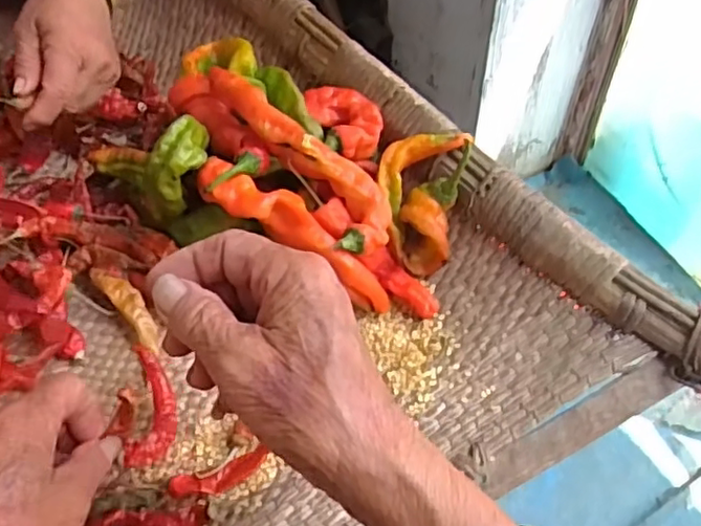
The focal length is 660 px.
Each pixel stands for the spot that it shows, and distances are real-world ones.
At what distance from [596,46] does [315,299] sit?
0.80 m

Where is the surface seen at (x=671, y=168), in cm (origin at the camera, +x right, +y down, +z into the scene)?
(45.0, -13.3, 91.4)

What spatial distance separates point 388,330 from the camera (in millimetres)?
450

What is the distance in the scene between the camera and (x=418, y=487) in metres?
0.23

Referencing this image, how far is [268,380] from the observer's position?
236mm

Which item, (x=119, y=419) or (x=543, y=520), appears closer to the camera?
(x=119, y=419)

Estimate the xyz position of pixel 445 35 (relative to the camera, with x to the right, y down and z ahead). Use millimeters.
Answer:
(129, -308, 893)

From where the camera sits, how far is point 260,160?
17.62 inches

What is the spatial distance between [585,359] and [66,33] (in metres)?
0.42

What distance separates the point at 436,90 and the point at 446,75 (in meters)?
0.05

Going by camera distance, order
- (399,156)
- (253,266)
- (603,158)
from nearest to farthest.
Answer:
(253,266) < (399,156) < (603,158)

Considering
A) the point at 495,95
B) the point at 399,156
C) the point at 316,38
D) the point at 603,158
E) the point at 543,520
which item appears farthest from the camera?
the point at 603,158

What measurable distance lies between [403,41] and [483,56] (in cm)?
22.1

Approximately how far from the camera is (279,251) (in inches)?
10.44

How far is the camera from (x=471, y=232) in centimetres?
47.0

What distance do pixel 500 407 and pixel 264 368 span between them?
0.688ft

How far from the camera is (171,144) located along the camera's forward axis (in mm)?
435

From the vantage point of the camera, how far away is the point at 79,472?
319 mm

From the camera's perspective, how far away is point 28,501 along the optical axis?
28.5 cm

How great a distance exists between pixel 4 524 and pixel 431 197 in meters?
0.31

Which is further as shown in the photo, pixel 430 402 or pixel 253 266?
pixel 430 402

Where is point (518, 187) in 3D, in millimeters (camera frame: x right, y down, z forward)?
(114, -52, 448)
